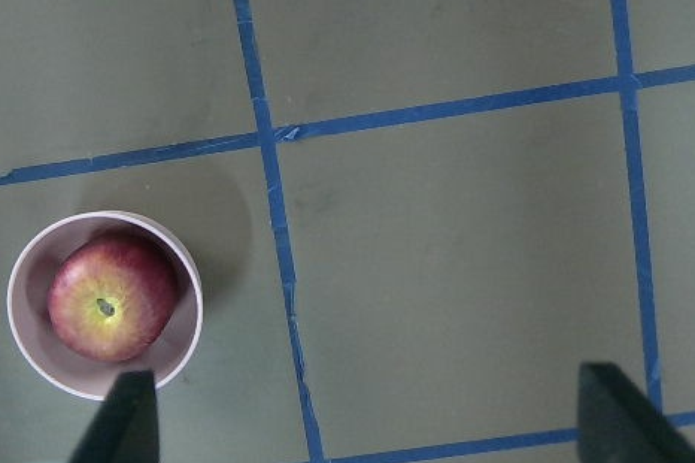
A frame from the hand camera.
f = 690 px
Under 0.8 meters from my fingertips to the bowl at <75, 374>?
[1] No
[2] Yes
2
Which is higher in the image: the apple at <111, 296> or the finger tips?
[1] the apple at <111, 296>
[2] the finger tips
1
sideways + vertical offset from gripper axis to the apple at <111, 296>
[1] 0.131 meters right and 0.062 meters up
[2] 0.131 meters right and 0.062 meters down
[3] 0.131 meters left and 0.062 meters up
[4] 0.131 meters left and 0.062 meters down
4
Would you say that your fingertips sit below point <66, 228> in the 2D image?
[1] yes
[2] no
1
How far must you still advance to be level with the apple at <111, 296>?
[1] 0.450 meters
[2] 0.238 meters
2
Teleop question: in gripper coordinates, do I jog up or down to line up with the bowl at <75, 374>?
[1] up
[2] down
2
